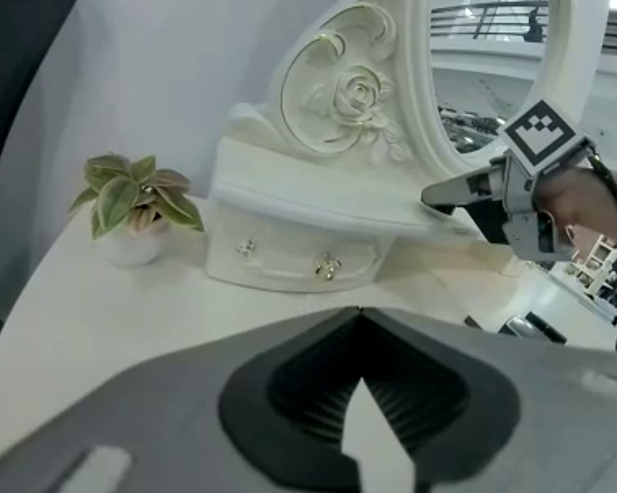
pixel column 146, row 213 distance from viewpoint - 0.148 m
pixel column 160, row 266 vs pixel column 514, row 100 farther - Pixel column 514, row 100
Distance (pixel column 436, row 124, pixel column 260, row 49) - 0.256 m
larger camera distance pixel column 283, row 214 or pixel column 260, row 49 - Pixel column 260, row 49
